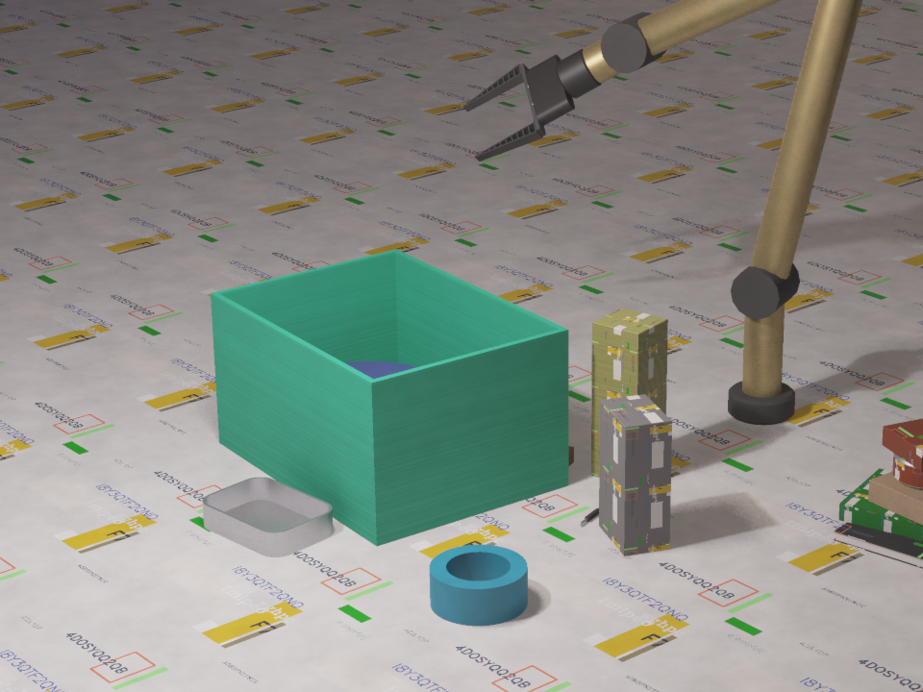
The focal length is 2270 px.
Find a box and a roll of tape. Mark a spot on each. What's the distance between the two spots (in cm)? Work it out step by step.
Box: pixel (635, 474), depth ~ 275.3 cm
Roll of tape: pixel (478, 584), depth ~ 262.1 cm
Offset in the image plane ~ 22.6 cm
Depth offset = 275.3 - 262.1 = 13.2 cm
Distance = sqrt(offset in the image plane**2 + depth offset**2) = sqrt(22.6**2 + 13.2**2) = 26.2 cm
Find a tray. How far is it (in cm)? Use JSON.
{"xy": [267, 516], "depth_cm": 290.4}
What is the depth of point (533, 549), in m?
2.812
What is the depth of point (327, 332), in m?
3.173
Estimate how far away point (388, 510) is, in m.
2.820
